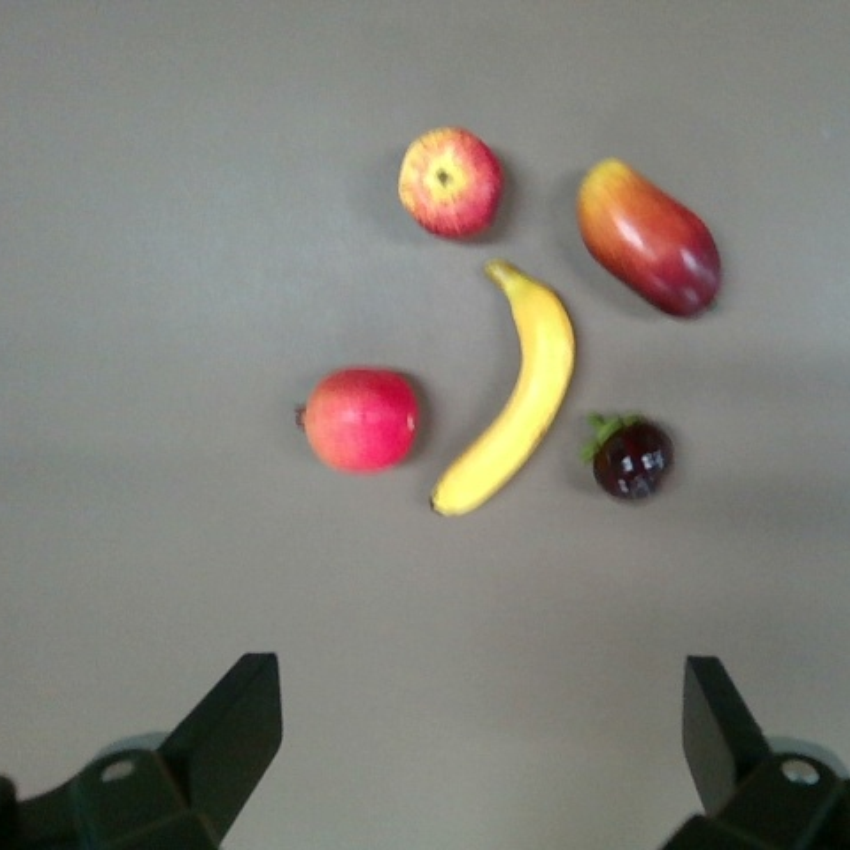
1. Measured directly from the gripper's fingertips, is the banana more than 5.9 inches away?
yep
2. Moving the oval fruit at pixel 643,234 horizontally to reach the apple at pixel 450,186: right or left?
left
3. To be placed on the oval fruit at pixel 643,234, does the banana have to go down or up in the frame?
up
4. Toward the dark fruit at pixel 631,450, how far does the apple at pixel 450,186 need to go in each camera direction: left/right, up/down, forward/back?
4.8 inches to the right, 6.7 inches down, 1.5 inches forward
